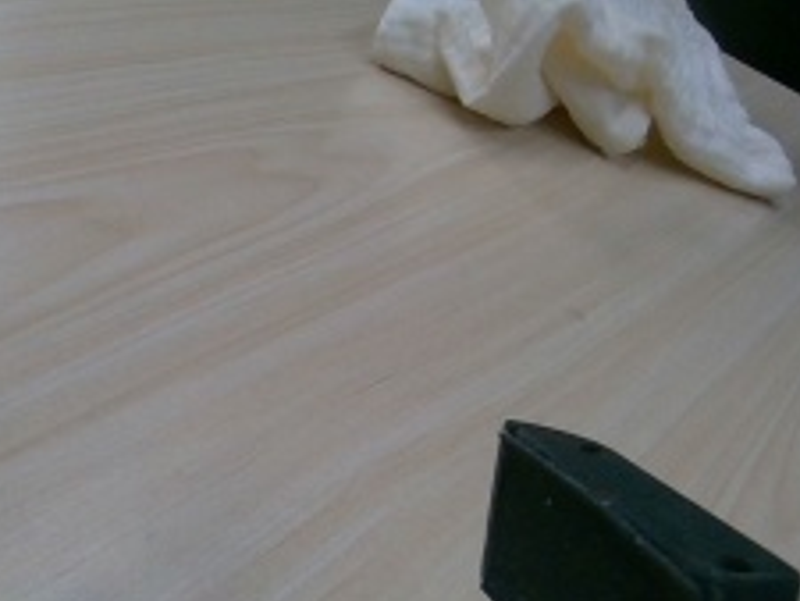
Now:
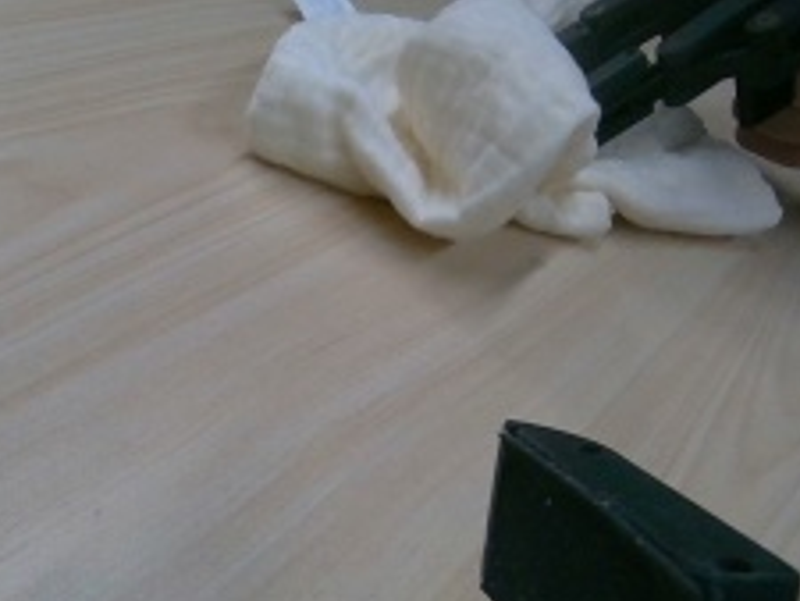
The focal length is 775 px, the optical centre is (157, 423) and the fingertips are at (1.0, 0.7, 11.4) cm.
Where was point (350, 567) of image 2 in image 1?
[389, 599]
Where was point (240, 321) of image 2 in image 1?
[291, 358]
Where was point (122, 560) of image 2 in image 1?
[171, 581]
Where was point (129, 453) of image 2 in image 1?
[182, 480]
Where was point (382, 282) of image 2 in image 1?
[431, 325]
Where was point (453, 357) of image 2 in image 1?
[494, 400]
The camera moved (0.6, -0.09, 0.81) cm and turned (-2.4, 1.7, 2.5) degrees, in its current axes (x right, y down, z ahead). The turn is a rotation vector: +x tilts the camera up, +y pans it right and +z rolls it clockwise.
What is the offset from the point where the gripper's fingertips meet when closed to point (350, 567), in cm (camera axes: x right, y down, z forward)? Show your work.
In image 1: (389, 599)
Lens distortion: small
Corrected for the turn = (389, 599) rotated by (2.4, -1.7, -2.5) degrees = (369, 554)
Disparity in x = 369 - 350 = 19 px
Pixels from centre = 369 - 157 = 212 px
Depth = (focal length * move right - pixels from centre * move ahead) / disparity = (775 * 0.6 - 212 * 0.81) / 19 = (465 - 171.72) / 19 = 293.28 / 19 = 15.4 cm
Right of the camera = (x - centre x) * depth / focal length = (350 - 157) * 15.4 / 775 = 3.8 cm
Down from the camera = (y - centre y) * depth / focal length = (567 - 423) * 15.4 / 775 = 2.9 cm
Offset = (right, down, depth) - fingertips = (3.8, 2.9, 15.4) - (1.0, 0.7, 11.4) = (2.8, 2.2, 4.0) cm
Between the fingers? no
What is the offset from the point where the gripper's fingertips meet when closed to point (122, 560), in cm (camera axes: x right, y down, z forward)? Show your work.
In image 1: (171, 581)
Lens distortion: small
Corrected for the turn = (171, 581) rotated by (2.4, -1.7, -2.5) degrees = (154, 547)
Disparity in x = 154 - 122 = 32 px
Pixels from centre = 154 - 157 = -3 px
Depth = (focal length * move right - pixels from centre * move ahead) / disparity = (775 * 0.6 - (-3) * 0.81) / 32 = (465 - (-2.43)) / 32 = 467.43 / 32 = 14.6 cm
Right of the camera = (x - centre x) * depth / focal length = (122 - 157) * 14.6 / 775 = -0.7 cm
Down from the camera = (y - centre y) * depth / focal length = (560 - 423) * 14.6 / 775 = 2.6 cm
Offset = (right, down, depth) - fingertips = (-0.7, 2.6, 14.6) - (1.0, 0.7, 11.4) = (-1.7, 1.9, 3.2) cm
Between the fingers? no
